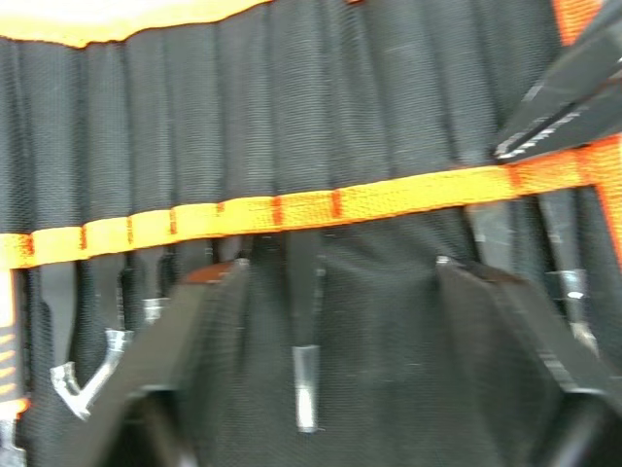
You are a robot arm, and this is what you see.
The real-world distance between point (138, 238) and point (613, 343) is approximately 13.0 cm.
The actual distance between point (37, 244) and point (561, 222) is close to 14.9 cm.
Measured in 3D, the distance from point (282, 22) to point (607, 260) is 11.1 cm.
Of point (213, 24) and point (613, 343), the one in front from the camera's view is point (613, 343).
The camera sees point (282, 22) at a depth of 11.4 cm.
